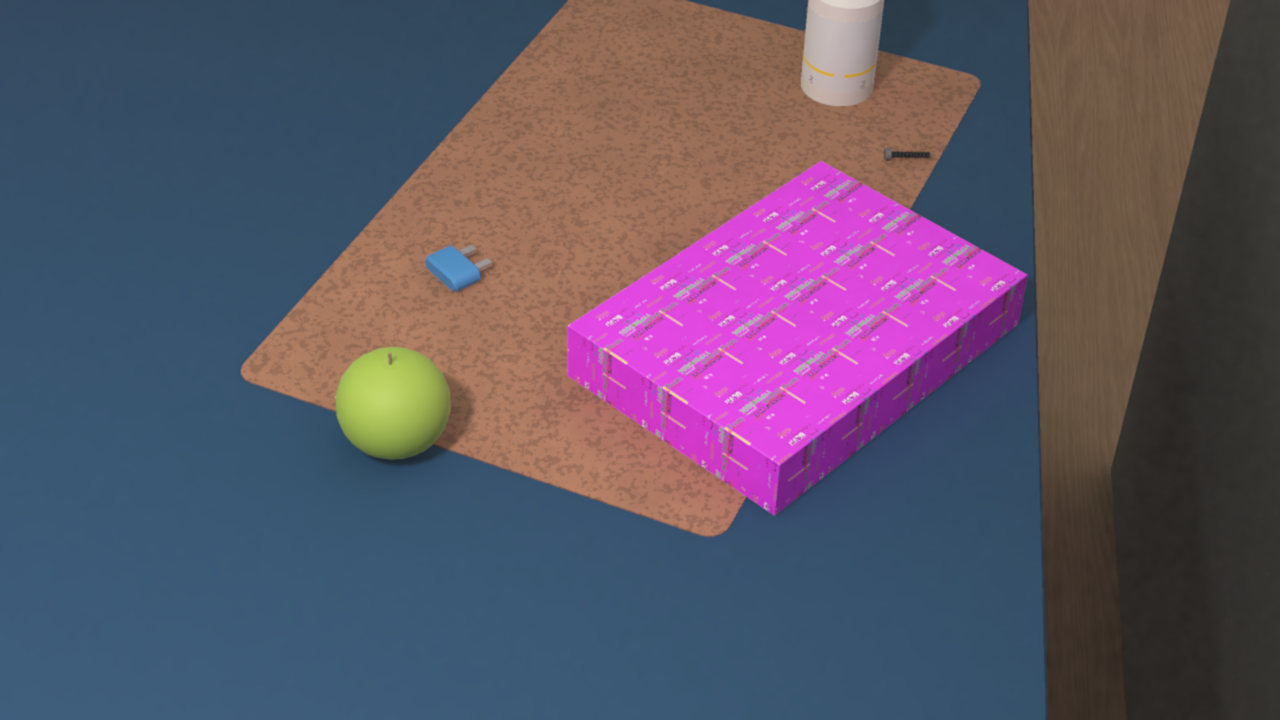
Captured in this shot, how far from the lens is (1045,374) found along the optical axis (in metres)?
2.696

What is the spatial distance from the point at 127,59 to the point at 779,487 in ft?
2.654

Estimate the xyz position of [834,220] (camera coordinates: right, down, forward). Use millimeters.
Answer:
(157, -113, 1644)

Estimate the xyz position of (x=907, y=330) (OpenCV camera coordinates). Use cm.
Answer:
(20.3, -2.2, 154.5)

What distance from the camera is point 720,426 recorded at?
4.796 feet

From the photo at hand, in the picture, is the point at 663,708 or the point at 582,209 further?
the point at 582,209

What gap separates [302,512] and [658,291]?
32.3 cm

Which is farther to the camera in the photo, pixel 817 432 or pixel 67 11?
pixel 67 11

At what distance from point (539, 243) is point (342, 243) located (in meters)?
0.164

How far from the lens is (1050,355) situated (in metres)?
2.725

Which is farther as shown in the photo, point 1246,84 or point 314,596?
point 1246,84

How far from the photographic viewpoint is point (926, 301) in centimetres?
157.1

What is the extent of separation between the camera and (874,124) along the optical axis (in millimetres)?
1837

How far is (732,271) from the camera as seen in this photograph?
62.67 inches

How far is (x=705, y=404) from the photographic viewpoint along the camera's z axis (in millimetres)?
1477

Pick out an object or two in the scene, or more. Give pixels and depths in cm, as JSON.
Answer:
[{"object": "plug", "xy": [456, 267], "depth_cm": 164.6}, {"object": "bolt", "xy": [904, 154], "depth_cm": 179.2}]

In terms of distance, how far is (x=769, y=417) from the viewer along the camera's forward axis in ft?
4.819

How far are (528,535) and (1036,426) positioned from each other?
401 mm
